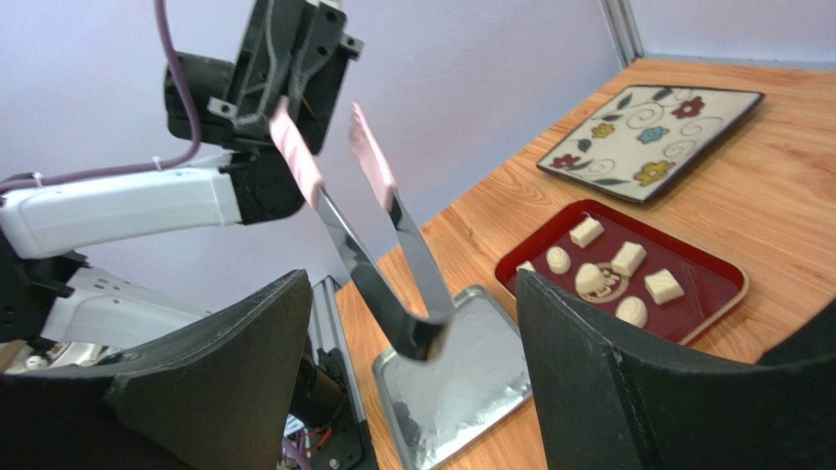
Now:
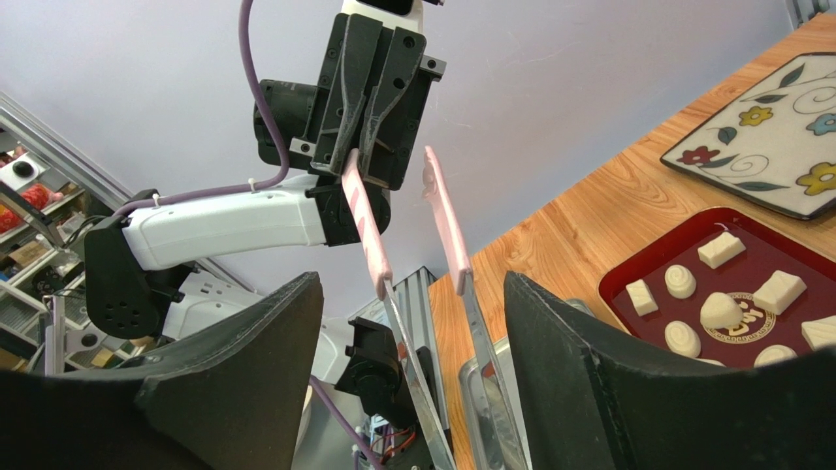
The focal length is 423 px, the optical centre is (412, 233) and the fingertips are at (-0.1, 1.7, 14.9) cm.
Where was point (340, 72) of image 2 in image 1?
[266, 34]
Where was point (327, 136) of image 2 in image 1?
[250, 96]
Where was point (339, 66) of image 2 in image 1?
[265, 30]
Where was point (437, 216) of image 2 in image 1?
[364, 164]
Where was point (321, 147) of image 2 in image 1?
[243, 107]
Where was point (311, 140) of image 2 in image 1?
[232, 102]
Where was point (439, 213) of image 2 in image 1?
[367, 161]
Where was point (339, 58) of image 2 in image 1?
[265, 23]
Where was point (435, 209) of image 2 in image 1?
[362, 159]
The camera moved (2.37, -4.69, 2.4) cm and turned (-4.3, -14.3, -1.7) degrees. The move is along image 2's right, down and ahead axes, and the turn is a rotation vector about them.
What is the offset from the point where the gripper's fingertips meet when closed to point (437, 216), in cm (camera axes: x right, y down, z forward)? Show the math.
Match in image 1: (364, 164)
Lens distortion: small
With the camera's turn undone = (364, 164) rotated by (4.3, 14.3, 1.7) degrees = (473, 131)
Shift in y = 131 - 216 = -85 px
Pixels from centre = 131 - 233 = -102 px
Depth = (focal length × move down - pixels from centre × move ahead) / shift = (423 × (-4.69) - (-102) × 2.4) / (-85) = (-1983.87 - (-244.8)) / (-85) = -1739.07 / (-85) = 20.5 cm
Right of the camera = (x - centre x) × depth / focal length = (437 - 412) × 20.5 / 423 = 1.2 cm
Down from the camera = (y - centre y) × depth / focal length = (216 - 233) × 20.5 / 423 = -0.8 cm
From the fingertips = (right, down, depth) - fingertips = (1.2, -0.8, 20.5) - (-0.1, 1.7, 14.9) = (1.3, -2.5, 5.6) cm
Would closing now pinch that exact spot? no
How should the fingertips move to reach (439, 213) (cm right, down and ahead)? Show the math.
Match in image 1: (367, 161)
Lens distortion: small
With the camera's turn undone = (367, 161) rotated by (4.3, 14.3, 1.7) degrees = (476, 127)
Shift in y = 127 - 213 = -86 px
Pixels from centre = 127 - 233 = -106 px
Depth = (focal length × move down - pixels from centre × move ahead) / shift = (423 × (-4.69) - (-106) × 2.4) / (-86) = (-1983.87 - (-254.4)) / (-86) = -1729.47 / (-86) = 20.1 cm
Right of the camera = (x - centre x) × depth / focal length = (439 - 412) × 20.1 / 423 = 1.3 cm
Down from the camera = (y - centre y) × depth / focal length = (213 - 233) × 20.1 / 423 = -1.0 cm
From the fingertips = (right, down, depth) - fingertips = (1.3, -1.0, 20.1) - (-0.1, 1.7, 14.9) = (1.4, -2.7, 5.2) cm
Would closing now pinch that exact spot? no
